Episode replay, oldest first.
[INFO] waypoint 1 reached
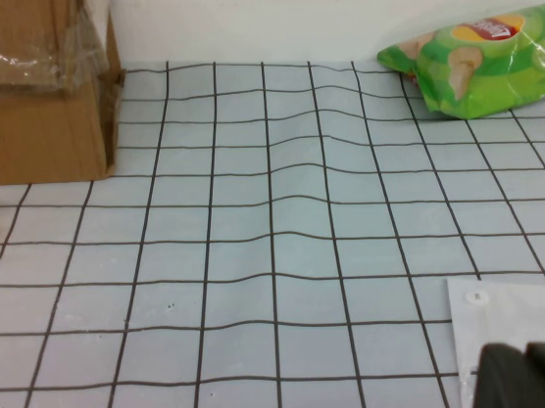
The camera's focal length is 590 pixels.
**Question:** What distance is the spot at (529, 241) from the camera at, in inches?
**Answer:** It's 18.8in away.

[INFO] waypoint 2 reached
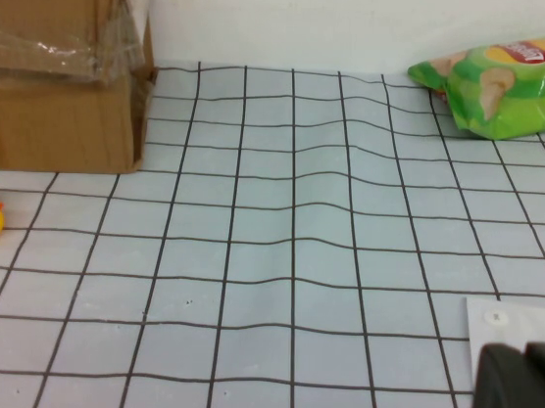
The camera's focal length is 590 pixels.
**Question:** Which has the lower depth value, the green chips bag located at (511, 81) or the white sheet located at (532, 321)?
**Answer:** The white sheet is the nearer one.

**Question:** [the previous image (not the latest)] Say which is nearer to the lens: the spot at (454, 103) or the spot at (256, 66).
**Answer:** Should be the spot at (454, 103).

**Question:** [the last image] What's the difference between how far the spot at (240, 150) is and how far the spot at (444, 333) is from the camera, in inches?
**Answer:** Close to 5.7in.

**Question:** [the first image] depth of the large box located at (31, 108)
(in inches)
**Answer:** Looks like 17.6in.

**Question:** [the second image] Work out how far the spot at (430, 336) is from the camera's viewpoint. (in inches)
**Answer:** Depth: 16.2in.

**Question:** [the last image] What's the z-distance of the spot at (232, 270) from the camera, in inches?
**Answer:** Somewhere near 17.5in.

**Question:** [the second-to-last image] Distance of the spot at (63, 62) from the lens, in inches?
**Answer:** Close to 16.5in.

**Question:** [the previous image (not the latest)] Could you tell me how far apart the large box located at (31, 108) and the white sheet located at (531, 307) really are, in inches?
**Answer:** Roughly 15.5in.

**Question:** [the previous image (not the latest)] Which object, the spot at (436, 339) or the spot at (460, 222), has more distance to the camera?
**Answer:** The spot at (460, 222) is more distant.

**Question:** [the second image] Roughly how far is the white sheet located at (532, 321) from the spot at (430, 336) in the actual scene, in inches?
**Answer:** It comes to 3.2in.

